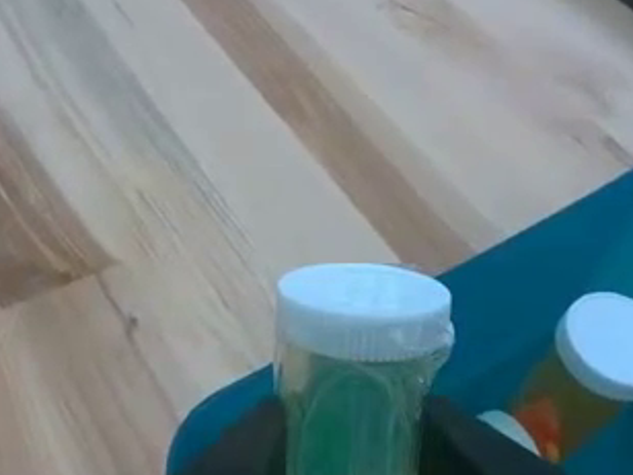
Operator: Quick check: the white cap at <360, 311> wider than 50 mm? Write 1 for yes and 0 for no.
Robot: 0
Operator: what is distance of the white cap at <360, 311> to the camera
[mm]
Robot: Approximately 94 mm.
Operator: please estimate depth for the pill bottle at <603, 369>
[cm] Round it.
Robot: It's about 15 cm away.
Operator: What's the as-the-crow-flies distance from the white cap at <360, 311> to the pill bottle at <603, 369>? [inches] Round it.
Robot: It comes to 3 in.
